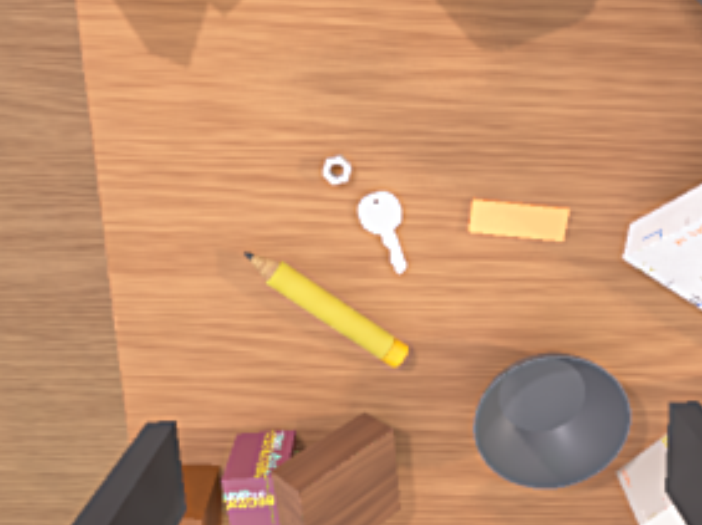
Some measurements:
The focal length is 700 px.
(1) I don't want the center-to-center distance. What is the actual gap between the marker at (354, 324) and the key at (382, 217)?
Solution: 0.041 m
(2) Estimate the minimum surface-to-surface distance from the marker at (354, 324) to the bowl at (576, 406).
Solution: 0.059 m
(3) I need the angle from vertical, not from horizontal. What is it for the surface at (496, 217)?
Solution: 89°
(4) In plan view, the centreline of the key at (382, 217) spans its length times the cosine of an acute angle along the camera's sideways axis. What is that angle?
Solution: 71°
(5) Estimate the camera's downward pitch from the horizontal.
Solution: 66°
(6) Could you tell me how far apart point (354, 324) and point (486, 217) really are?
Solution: 0.117 m
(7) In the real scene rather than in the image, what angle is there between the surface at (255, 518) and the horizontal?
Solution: 0°
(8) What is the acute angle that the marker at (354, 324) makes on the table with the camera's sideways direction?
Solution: 36°
